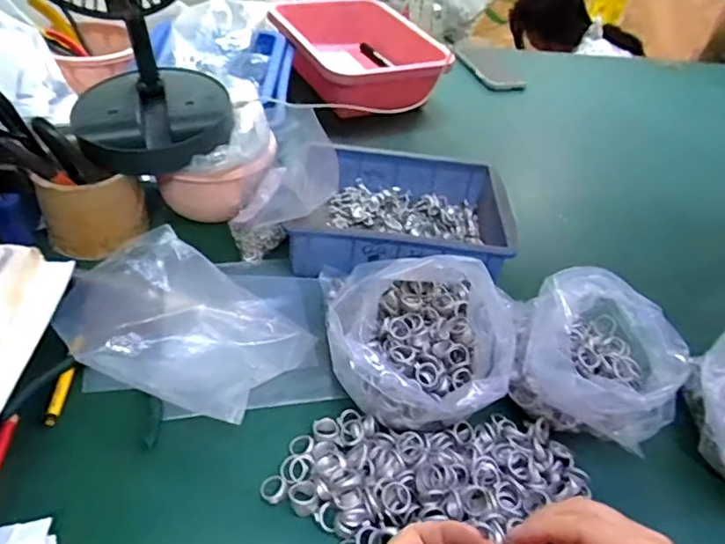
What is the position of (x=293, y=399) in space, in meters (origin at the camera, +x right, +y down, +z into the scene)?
(-0.060, 0.110, 0.480)

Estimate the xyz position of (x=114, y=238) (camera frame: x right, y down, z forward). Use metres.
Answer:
(-0.257, -0.035, 0.575)

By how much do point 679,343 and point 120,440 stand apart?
456mm

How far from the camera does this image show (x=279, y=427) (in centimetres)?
46.0

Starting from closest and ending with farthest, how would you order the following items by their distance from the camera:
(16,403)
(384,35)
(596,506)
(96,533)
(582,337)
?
1. (596,506)
2. (96,533)
3. (16,403)
4. (582,337)
5. (384,35)

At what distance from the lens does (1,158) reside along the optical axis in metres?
0.503

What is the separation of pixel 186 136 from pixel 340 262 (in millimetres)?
206

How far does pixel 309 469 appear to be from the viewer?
42.5 cm

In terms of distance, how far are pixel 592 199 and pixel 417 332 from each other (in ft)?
2.867

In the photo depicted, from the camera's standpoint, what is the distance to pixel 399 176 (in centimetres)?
67.9

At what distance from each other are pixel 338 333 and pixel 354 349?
0.060ft

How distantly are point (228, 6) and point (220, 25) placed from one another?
0.138 ft

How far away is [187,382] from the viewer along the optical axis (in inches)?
18.05

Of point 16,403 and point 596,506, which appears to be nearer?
point 596,506

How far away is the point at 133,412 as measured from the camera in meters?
0.447

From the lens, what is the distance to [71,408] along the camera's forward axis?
1.458 ft

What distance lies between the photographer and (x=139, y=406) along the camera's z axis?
17.74 inches

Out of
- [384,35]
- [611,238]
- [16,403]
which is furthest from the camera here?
[611,238]

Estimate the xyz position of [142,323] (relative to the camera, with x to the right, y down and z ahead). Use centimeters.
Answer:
(-19.9, 4.7, 50.1)

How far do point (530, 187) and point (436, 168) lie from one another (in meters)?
0.849

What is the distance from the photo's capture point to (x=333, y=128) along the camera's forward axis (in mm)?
846

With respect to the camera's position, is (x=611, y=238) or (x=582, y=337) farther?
(x=611, y=238)

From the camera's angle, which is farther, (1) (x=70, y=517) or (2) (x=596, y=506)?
(1) (x=70, y=517)
